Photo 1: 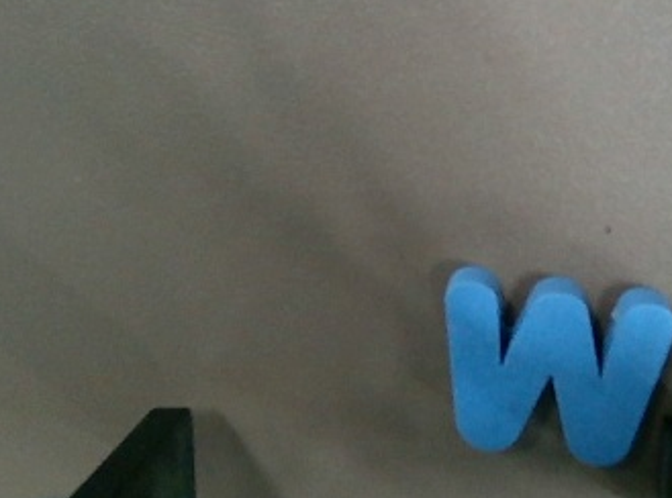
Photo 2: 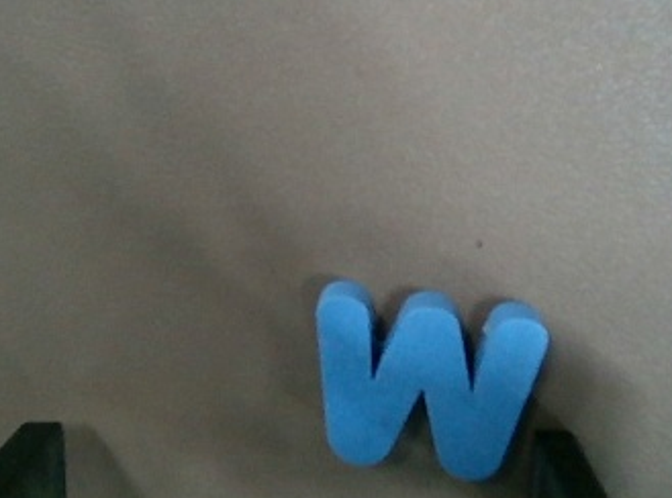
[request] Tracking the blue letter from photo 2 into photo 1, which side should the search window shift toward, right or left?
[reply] right
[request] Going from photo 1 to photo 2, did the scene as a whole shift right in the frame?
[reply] no
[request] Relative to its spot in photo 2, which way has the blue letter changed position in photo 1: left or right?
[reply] right
